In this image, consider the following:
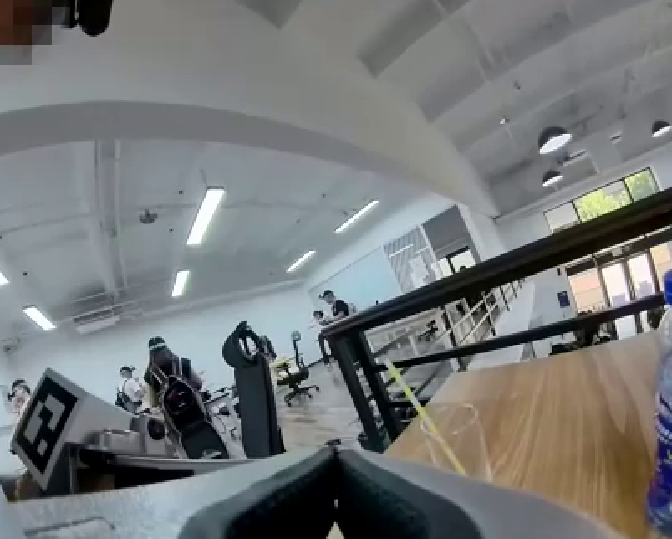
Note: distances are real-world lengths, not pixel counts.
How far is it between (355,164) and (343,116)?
16.91 inches

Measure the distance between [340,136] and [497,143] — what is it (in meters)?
5.134

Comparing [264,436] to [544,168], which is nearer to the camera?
[264,436]

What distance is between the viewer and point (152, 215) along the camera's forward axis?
2899 mm

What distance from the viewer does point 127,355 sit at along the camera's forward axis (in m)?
4.788

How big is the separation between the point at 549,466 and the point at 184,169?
4.589 metres

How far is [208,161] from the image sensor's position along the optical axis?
11.901 ft

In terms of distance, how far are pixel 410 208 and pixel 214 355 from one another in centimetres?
591.2

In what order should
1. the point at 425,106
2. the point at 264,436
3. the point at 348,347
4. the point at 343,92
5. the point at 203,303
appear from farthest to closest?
the point at 203,303
the point at 425,106
the point at 343,92
the point at 348,347
the point at 264,436

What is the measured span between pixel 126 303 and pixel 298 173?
509.2cm

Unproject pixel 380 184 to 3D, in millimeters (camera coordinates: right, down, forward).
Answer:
(956, -1855, 5549)

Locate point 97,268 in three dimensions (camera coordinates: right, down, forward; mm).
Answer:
(-4646, -254, 3913)

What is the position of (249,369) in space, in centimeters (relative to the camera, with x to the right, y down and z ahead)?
(-39.1, 43.8, 103.9)

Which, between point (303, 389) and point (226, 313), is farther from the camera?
point (226, 313)

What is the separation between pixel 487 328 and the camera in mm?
2867

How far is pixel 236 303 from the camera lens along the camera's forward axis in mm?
6476

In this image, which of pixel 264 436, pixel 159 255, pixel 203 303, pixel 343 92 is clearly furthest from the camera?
pixel 203 303

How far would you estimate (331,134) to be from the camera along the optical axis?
1840mm

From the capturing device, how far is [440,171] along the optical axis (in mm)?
3524

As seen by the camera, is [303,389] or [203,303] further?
[203,303]

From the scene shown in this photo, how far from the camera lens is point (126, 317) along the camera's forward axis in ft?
16.627

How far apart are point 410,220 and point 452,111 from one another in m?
2.395

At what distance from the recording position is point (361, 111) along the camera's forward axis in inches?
96.05
